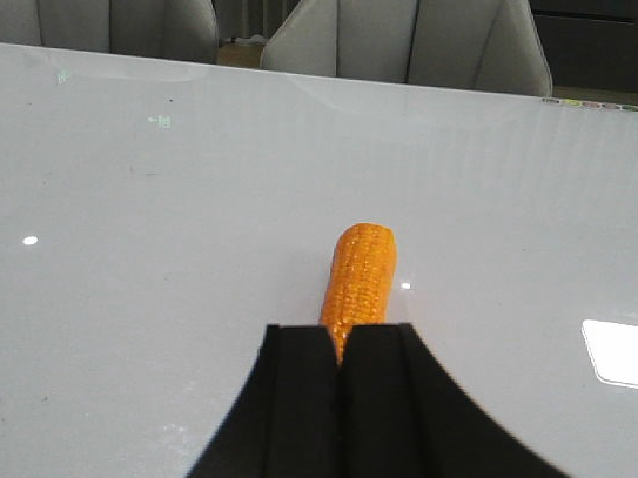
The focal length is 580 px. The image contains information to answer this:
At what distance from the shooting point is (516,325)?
401 millimetres

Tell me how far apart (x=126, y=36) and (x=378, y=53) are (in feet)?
1.676

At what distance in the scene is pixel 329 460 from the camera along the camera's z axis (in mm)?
77

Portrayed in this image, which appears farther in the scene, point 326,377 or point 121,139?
point 121,139

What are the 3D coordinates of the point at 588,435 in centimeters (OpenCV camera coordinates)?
(14.9, 10.8, 32.5)

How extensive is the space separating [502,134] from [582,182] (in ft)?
0.467

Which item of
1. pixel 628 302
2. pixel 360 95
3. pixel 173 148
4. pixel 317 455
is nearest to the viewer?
pixel 317 455

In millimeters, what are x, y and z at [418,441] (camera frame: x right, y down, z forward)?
(14, 28, 82)

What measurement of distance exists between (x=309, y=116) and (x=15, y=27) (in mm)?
694

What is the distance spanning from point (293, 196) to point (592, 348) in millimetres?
284

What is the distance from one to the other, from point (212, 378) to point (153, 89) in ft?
1.828

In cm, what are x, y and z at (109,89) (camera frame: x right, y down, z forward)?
(-28.3, -20.2, 78.5)

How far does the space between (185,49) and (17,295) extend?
75.6 centimetres

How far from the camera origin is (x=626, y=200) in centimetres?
57.8

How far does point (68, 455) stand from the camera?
0.981 feet

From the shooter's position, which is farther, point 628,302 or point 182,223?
point 182,223

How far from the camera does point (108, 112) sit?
28.09 inches

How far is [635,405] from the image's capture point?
0.345 meters

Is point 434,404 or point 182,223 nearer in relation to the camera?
point 434,404

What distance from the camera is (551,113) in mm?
808

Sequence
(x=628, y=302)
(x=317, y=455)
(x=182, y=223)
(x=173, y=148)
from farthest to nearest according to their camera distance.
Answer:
(x=173, y=148) > (x=182, y=223) > (x=628, y=302) > (x=317, y=455)

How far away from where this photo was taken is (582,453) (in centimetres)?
31.4

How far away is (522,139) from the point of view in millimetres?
713
